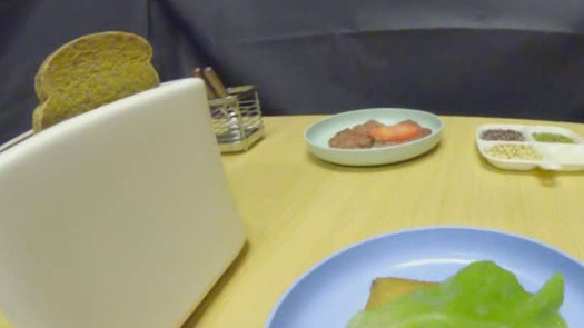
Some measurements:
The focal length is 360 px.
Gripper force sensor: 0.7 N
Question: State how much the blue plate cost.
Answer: Can't tell its price from the photo.

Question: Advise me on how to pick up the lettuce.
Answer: Grip it lightly near its thickest part so that it doesn't tear or get crushed.

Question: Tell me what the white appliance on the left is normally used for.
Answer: Toasting slices of bread.

Question: Which is the more distant of the wooden table at pixel column 347, row 217 and the black cloth wall at pixel column 436, row 45?
Answer: black cloth wall

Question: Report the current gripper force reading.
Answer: The gripper force sensor reads 0.7 N.

